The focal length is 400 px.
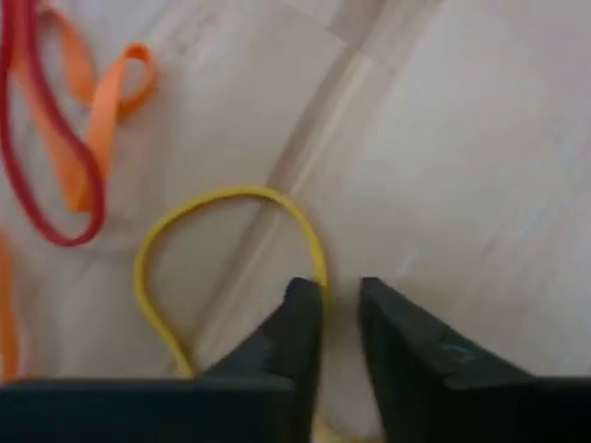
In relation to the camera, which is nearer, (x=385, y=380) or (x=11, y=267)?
(x=385, y=380)

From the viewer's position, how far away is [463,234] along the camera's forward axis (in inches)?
3.92

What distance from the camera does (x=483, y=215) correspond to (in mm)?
99

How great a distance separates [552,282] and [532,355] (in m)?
0.019

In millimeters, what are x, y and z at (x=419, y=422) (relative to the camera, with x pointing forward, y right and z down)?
(64, 20, 33)

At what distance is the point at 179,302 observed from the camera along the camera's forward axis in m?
0.103

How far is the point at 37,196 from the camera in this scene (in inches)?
4.02

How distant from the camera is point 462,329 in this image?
0.101m

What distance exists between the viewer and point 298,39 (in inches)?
3.91

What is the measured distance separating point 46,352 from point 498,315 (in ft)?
0.386

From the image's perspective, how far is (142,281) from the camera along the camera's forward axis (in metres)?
0.102

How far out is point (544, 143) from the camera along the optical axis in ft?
0.321

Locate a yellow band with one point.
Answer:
[227, 211]

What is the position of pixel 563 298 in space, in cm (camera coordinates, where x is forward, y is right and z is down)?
(9.9, 6.9, 2.0)

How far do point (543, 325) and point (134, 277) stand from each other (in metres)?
0.105

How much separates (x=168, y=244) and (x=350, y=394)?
0.200 ft
